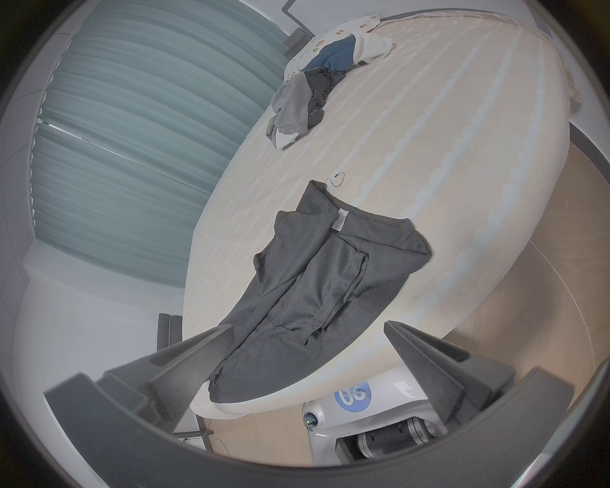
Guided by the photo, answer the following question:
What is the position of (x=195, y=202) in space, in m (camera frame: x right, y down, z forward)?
(-1.172, -0.450, 1.537)

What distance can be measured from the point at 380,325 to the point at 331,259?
10.0 cm

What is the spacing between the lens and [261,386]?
23.2 cm

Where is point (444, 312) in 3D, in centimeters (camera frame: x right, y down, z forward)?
(13.8, 6.7, 12.5)

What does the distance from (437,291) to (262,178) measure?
1.698 ft

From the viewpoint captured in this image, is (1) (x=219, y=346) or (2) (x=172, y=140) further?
(2) (x=172, y=140)

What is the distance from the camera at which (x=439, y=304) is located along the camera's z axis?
5.01 inches

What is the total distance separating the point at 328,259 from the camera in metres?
0.22

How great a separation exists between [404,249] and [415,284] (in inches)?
1.44

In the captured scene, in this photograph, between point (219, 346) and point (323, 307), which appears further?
point (323, 307)

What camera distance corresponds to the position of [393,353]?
15.0 cm

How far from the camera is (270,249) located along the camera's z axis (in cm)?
32.2

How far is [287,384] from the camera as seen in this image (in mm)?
205

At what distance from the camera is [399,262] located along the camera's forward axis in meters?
0.14

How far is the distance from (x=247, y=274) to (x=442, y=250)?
1.229 feet

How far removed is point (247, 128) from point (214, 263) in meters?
1.36

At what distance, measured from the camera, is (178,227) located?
5.323 feet

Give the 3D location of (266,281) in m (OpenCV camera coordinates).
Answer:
(-0.070, 0.069, 0.294)

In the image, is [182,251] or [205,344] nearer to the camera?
[205,344]

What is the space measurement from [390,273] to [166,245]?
2.37m

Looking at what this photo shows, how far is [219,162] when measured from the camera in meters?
1.39

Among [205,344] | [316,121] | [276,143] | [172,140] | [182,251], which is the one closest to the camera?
[205,344]

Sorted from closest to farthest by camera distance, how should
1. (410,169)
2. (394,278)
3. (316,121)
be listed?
1. (394,278)
2. (410,169)
3. (316,121)
